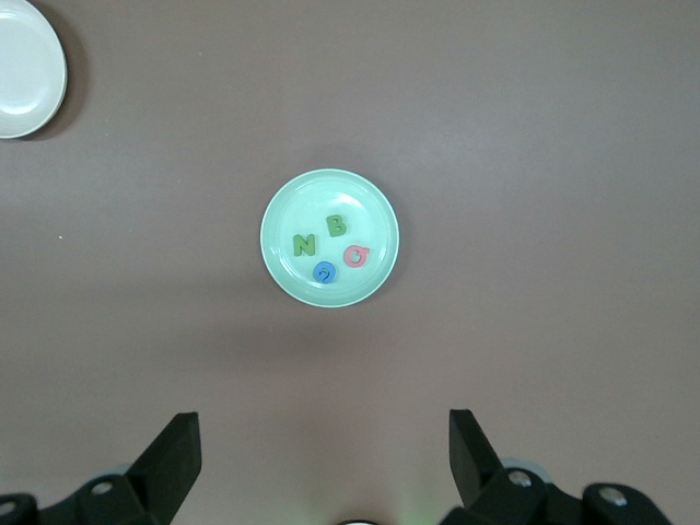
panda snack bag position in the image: no panda snack bag in view
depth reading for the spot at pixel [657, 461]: 25.5 inches
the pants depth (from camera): not in view
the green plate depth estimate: 24.2 inches
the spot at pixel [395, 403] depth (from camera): 25.9 inches
